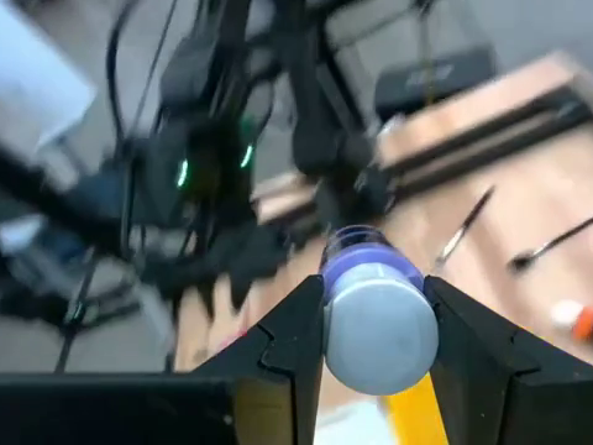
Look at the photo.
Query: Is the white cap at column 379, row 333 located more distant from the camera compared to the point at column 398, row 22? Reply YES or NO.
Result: NO
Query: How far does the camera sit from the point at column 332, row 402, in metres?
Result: Approx. 0.499 metres
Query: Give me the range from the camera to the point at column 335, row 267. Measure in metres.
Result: Approx. 0.106 metres
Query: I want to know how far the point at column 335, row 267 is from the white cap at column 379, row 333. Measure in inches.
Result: Approx. 0.9 inches
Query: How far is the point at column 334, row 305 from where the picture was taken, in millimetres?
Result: Approx. 88 millimetres
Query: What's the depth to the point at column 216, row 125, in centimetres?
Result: Approx. 35.1 centimetres
